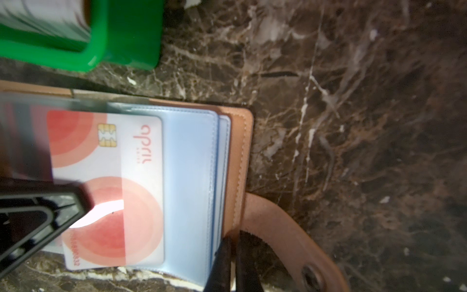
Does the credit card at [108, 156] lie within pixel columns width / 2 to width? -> no
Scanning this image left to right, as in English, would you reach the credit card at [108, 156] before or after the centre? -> before
